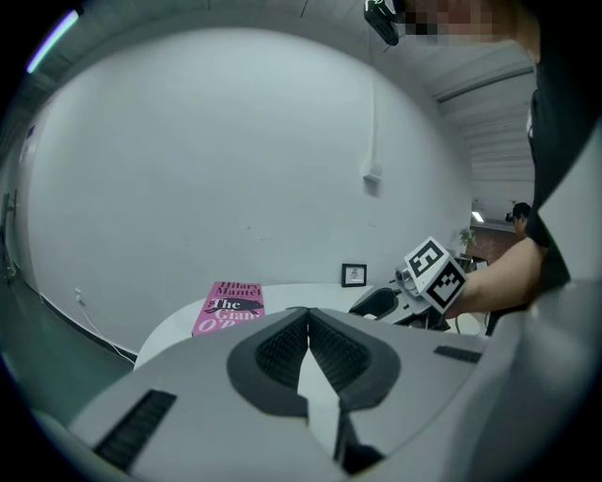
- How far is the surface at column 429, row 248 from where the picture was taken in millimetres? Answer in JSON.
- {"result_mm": 174}
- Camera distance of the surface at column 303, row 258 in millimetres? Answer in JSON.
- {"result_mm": 617}
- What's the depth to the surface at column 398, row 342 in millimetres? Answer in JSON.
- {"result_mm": 51}
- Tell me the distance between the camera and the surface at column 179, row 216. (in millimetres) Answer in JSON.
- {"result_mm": 451}
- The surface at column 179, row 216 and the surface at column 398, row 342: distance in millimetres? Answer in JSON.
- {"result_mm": 678}
